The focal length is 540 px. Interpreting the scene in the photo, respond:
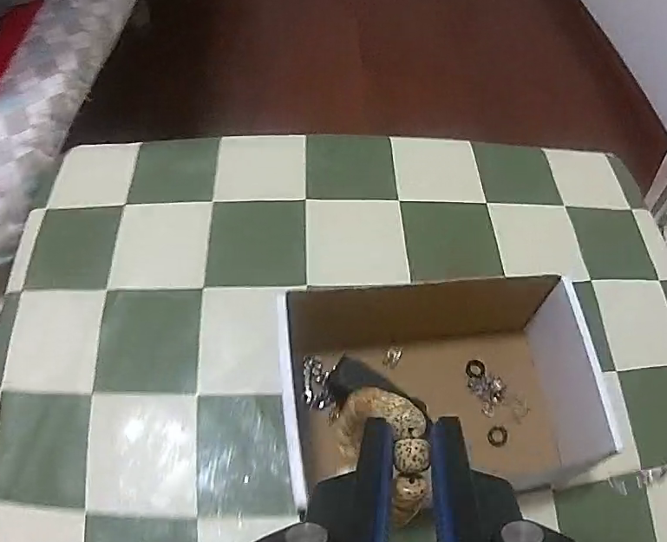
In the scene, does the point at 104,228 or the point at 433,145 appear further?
the point at 433,145

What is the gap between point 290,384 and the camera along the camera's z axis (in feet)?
0.889

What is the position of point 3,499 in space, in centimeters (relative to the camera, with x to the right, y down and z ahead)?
(-22.9, 14.8, 28.4)

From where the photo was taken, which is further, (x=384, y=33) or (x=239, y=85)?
(x=384, y=33)

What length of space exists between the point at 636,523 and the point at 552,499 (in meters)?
0.070

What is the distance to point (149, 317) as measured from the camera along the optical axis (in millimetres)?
365

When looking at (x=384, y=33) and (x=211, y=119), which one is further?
(x=384, y=33)

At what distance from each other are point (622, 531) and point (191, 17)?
4.977ft

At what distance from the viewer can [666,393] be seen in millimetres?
349

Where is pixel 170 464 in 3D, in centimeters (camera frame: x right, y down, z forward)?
(-10.6, 12.0, 31.1)

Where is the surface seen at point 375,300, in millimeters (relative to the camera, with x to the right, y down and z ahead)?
(25, 18, 316)

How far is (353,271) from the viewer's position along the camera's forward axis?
15.57 inches

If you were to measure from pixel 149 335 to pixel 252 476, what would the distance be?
0.123m

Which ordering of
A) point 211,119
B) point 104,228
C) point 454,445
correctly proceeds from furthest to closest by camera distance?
1. point 211,119
2. point 104,228
3. point 454,445

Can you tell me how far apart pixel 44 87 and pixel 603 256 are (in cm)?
59.6

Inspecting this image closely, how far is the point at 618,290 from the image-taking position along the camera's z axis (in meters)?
0.399

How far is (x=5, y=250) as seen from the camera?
42.0 centimetres

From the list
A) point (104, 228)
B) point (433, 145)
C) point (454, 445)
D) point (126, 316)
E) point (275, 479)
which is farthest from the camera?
point (433, 145)

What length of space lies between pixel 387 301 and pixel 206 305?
135 mm

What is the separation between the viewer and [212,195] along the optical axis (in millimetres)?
428

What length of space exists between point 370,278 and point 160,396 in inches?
6.81

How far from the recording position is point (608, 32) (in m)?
1.338

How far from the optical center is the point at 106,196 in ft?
1.388
